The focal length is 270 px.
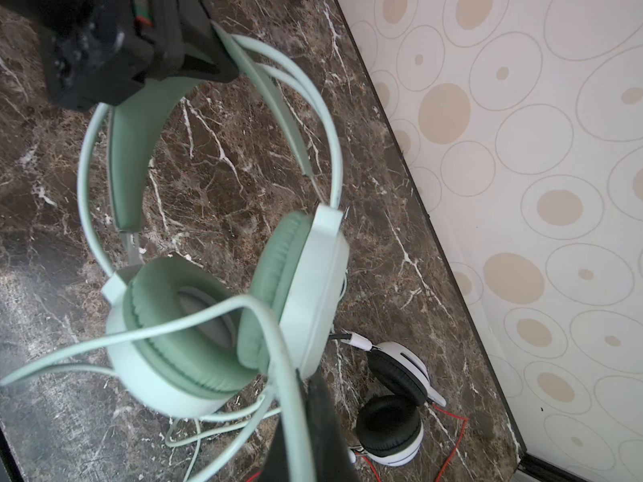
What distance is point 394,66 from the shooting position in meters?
0.581

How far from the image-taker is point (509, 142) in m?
0.478

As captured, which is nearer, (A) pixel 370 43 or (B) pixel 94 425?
(B) pixel 94 425

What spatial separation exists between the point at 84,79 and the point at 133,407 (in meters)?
0.355

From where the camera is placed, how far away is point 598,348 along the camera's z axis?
0.487 m

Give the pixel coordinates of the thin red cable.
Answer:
(463, 419)

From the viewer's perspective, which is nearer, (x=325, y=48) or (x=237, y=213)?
(x=237, y=213)

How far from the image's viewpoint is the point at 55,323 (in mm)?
298

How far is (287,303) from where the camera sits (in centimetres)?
13.7

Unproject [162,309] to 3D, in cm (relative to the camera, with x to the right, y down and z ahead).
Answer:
(-8.8, 3.5, 14.5)

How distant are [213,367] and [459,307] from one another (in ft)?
1.955

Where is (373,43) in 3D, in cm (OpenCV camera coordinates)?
(11.3, -40.9, 59.8)

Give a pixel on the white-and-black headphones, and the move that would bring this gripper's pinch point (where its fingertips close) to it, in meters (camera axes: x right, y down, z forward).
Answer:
(390, 430), offset (0.101, 0.200, 0.294)

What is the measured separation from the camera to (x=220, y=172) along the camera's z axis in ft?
1.358

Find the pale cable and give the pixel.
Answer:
[156, 329]

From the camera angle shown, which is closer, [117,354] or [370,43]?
[117,354]

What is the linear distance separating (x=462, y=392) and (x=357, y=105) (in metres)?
0.599

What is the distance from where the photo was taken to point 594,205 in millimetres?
424

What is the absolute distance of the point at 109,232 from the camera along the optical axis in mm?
335

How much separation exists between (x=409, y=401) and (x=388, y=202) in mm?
336
